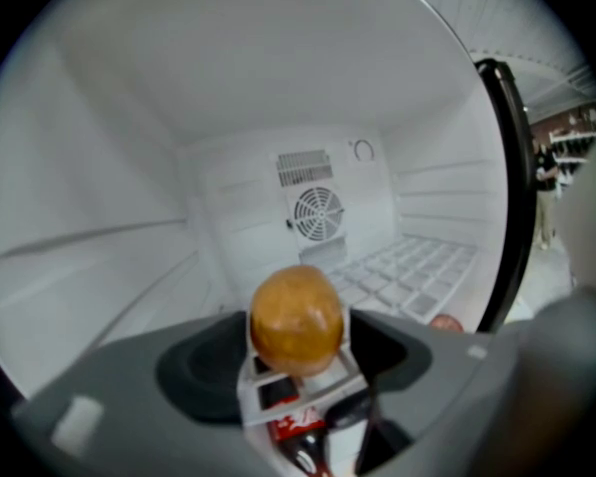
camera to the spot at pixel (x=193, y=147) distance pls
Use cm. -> around 14.9 centimetres
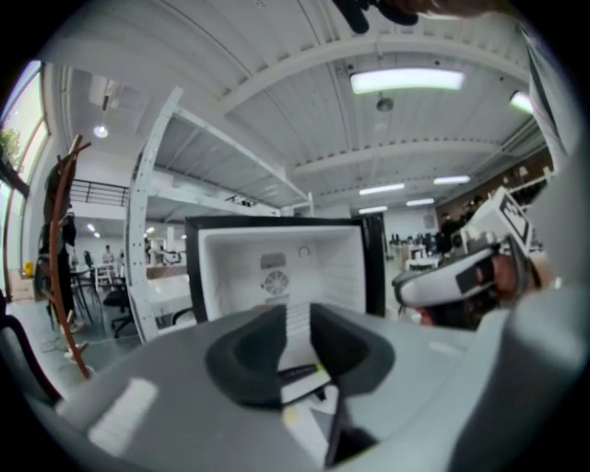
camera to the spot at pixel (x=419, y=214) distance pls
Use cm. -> around 422.8 centimetres
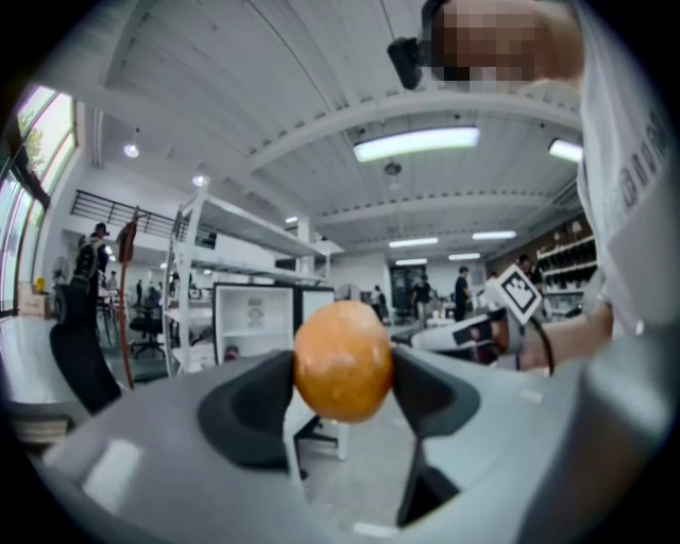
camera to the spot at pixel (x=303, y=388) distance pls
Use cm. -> around 7.7 centimetres
